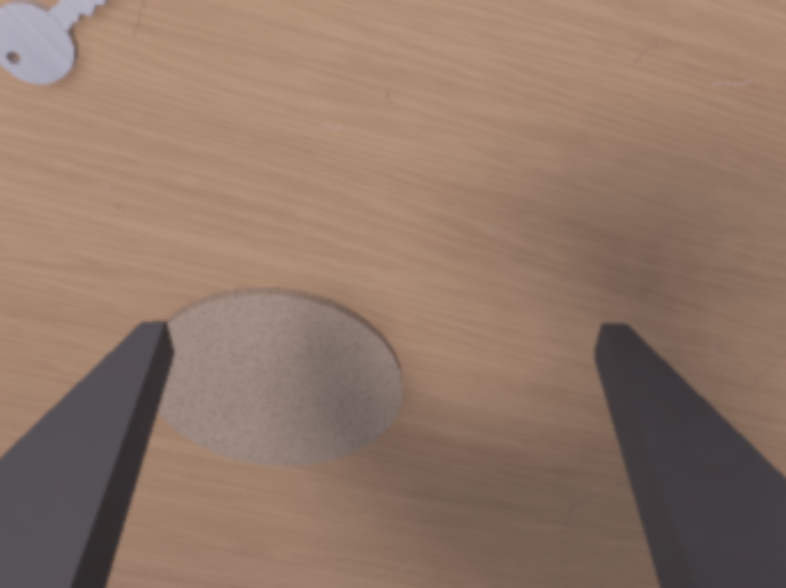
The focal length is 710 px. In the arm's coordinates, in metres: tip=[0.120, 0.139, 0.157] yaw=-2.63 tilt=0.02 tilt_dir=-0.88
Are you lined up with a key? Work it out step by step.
Key: pixel (44, 31)
Going straight down, the gripper lands at: (385, 87)
Error right in the image ≈ -0.094 m
Error up in the image ≈ 0.018 m
Image right, in the arm's axes = (cos(yaw), sin(yaw)) = (cos(-2.63), sin(-2.63)) = (-0.872, -0.490)
Image up, in the arm's axes = (-sin(yaw), cos(yaw)) = (0.490, -0.872)
Move = error right · image right + error up · image up = -0.094 · (-0.872, -0.490) + 0.018 · (0.490, -0.872) = (0.091, 0.030) m
Target = tip + move = (0.120, 0.139) + (0.091, 0.030) = (0.211, 0.169) m
Distance to move = √(0.091² + 0.030²) = 0.096 m
Lined up (within 0.02 m)? 0.096 ≥ 0.02, so no
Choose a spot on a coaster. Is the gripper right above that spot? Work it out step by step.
Coaster: pixel (279, 377)
Going straight down, the gripper lands at: (385, 87)
Error right in the image ≈ -0.041 m
Error up in the image ≈ -0.122 m
Image right, in the arm's axes = (cos(yaw), sin(yaw)) = (cos(-2.63), sin(-2.63)) = (-0.872, -0.490)
Image up, in the arm's axes = (-sin(yaw), cos(yaw)) = (0.490, -0.872)
Move = error right · image right + error up · image up = -0.041 · (-0.872, -0.490) + (-0.122) · (0.490, -0.872) = (-0.024, 0.126) m
Target = tip + move = (0.120, 0.139) + (-0.024, 0.126) = (0.096, 0.265) m
Distance to move = √((-0.024)² + 0.126²) = 0.128 m
Lined up (within 0.02 m)? 0.128 ≥ 0.02, so no
